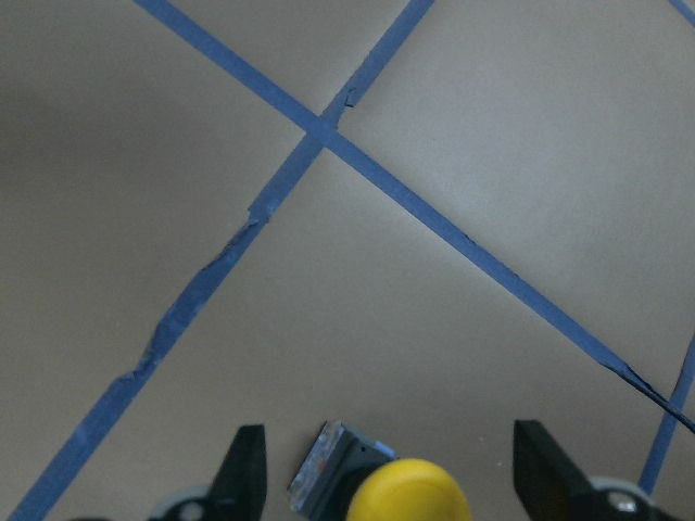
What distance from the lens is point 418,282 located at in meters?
0.237

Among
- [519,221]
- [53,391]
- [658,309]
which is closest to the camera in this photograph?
[53,391]

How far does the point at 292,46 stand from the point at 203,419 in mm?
170

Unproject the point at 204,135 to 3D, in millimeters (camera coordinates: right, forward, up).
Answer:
(-62, 217, 54)

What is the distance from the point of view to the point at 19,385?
181mm

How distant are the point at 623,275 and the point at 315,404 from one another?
0.185 metres

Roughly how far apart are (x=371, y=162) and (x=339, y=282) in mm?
60

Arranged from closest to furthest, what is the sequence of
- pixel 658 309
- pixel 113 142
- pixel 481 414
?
pixel 113 142 → pixel 481 414 → pixel 658 309

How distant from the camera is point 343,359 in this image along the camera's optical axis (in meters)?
0.220

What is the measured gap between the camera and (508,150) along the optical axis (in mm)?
266

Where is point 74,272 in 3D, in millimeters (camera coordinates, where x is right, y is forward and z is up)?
(-105, 193, -5)

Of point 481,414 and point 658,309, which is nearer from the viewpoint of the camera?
point 481,414

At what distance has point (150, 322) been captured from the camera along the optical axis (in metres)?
0.199

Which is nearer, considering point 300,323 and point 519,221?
point 300,323

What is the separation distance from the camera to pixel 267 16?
0.235 metres

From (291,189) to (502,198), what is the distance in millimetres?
110

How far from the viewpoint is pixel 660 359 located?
277 millimetres

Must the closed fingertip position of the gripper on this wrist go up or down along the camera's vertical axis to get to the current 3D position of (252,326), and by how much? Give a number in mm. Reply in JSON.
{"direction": "up", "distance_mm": 30}

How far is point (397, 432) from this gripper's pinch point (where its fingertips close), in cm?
6.6

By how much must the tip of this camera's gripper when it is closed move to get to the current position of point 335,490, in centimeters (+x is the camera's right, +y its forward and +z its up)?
(-1.7, 3.3, -3.0)

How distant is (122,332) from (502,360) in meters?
0.171

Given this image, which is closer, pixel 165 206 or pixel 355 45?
pixel 165 206

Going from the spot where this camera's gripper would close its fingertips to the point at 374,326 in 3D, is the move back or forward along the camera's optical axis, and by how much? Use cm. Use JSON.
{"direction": "forward", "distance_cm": 6.7}

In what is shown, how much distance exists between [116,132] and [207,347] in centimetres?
9.5

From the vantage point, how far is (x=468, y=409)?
235 mm

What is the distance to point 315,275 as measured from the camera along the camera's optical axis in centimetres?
22.2

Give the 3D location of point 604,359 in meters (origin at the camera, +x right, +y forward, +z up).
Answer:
(0.133, 0.263, -0.052)
